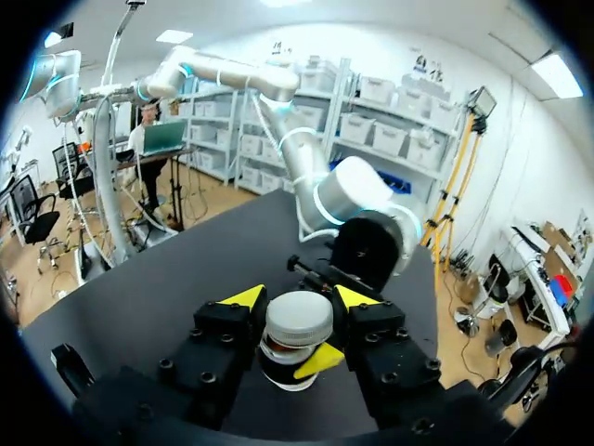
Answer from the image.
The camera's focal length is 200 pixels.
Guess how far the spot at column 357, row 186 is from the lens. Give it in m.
approximately 0.319 m
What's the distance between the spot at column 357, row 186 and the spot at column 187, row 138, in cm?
approximately 344.4 cm
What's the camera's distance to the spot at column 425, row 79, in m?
approximately 1.396 m
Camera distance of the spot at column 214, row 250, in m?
approximately 0.446 m
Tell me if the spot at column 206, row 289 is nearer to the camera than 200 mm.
no
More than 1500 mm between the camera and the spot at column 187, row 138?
yes
